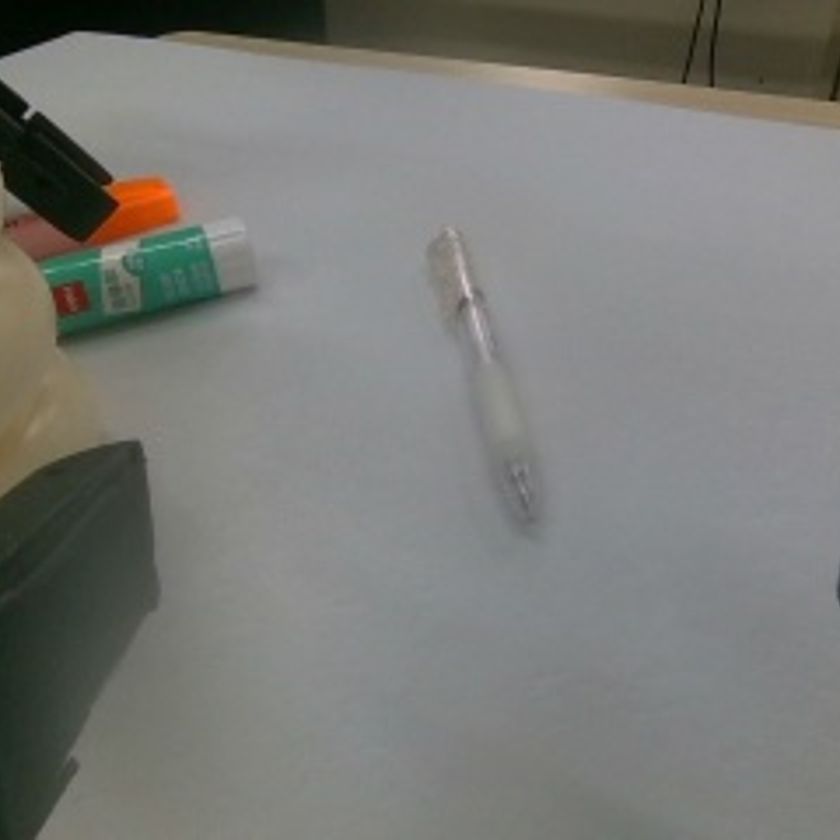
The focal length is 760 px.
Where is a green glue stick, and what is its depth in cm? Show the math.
Pixel: (117, 281)
Endpoints: (140, 240), (158, 311)
Size in pixels = sqrt((158 - 140)**2 + (311 - 240)**2) = 73 px
Physical size ~ 2.4 cm
Depth = focal length * physical size / size in pixels = 760 * 2.4 / 73 = 25.0 cm
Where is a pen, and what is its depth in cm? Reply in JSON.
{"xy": [463, 306], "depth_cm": 24.6}
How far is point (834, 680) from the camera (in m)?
0.149
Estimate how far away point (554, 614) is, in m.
0.165
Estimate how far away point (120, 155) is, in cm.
39.5
